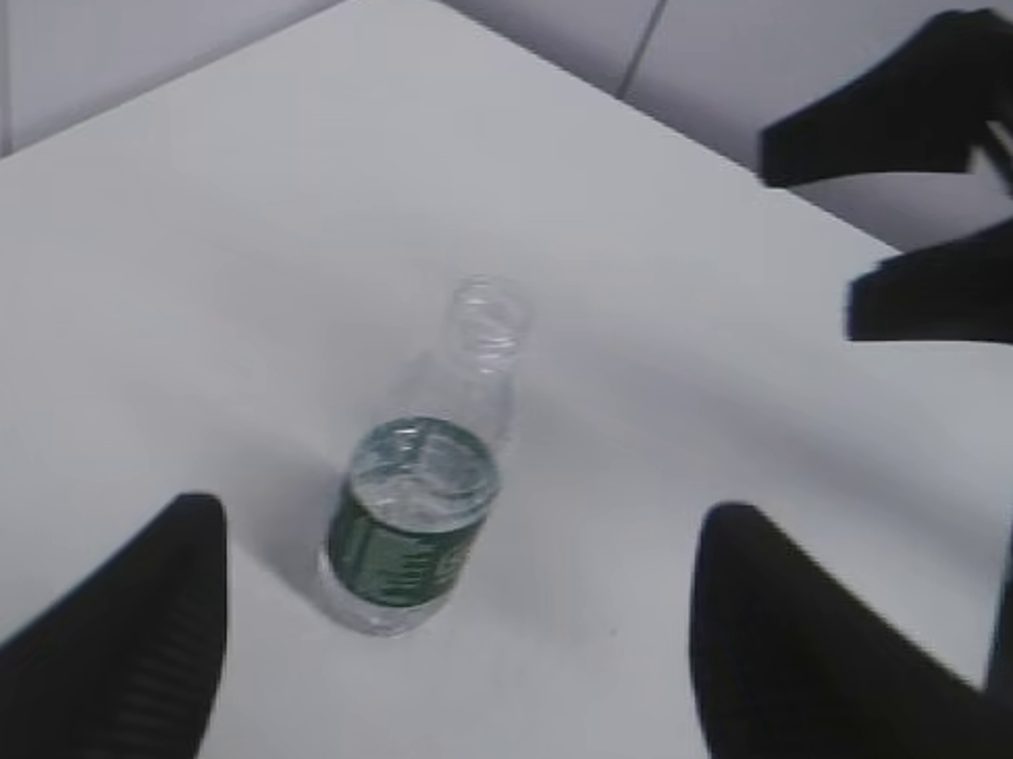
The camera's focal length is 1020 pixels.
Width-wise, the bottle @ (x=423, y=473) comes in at 56 millimetres.
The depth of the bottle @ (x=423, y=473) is 396 millimetres.
